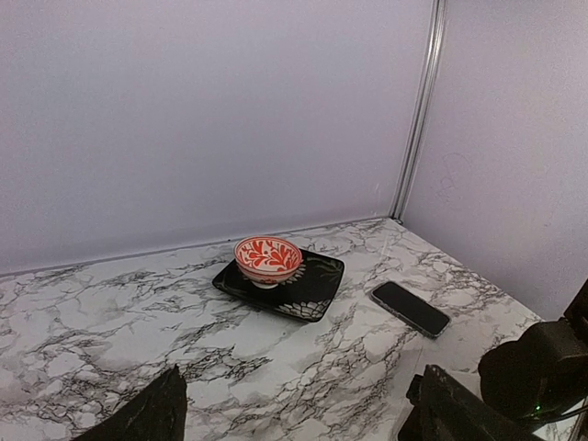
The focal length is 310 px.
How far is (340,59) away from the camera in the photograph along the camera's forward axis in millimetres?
636

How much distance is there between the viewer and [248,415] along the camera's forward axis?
312 millimetres

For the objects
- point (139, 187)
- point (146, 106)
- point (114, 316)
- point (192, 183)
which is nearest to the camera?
point (114, 316)

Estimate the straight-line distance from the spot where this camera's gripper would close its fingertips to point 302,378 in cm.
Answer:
31.7

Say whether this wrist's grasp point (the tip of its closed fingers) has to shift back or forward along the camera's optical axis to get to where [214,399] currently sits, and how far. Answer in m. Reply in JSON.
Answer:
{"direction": "forward", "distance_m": 0.232}

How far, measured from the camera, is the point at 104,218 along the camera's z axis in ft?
1.71

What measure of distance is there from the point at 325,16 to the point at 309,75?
0.15 metres

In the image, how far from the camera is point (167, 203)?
583 mm

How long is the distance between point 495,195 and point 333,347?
579mm

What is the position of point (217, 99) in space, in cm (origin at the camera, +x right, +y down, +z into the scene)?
(-15.7, -24.2, 54.5)

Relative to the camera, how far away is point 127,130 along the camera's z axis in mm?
481

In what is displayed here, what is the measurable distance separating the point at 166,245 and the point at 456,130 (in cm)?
78.7

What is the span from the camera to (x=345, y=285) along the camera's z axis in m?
0.58

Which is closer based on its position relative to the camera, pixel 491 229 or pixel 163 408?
pixel 163 408

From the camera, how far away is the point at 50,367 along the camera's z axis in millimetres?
293

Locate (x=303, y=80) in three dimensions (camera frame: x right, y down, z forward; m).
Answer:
(0.009, -0.314, 0.618)

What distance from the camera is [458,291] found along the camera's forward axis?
1.961 feet

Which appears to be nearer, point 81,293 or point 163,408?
point 163,408

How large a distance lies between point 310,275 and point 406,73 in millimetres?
610

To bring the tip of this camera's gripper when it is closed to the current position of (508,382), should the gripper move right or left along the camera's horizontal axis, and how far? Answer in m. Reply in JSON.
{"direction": "right", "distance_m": 0.144}

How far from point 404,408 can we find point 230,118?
576 millimetres

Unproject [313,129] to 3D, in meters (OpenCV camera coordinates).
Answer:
(0.032, -0.223, 0.686)

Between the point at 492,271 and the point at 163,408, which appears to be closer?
the point at 163,408

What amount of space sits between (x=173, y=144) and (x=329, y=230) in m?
0.43

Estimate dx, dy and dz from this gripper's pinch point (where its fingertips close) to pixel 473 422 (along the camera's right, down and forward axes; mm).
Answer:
(42, -5, -36)

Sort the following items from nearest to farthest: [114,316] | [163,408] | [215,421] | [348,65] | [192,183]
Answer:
[163,408]
[215,421]
[114,316]
[192,183]
[348,65]

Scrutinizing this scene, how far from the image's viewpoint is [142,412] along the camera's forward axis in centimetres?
6.4
